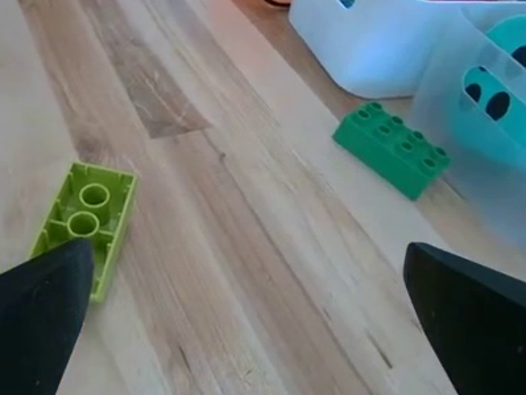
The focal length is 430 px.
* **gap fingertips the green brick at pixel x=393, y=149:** 7.2 inches
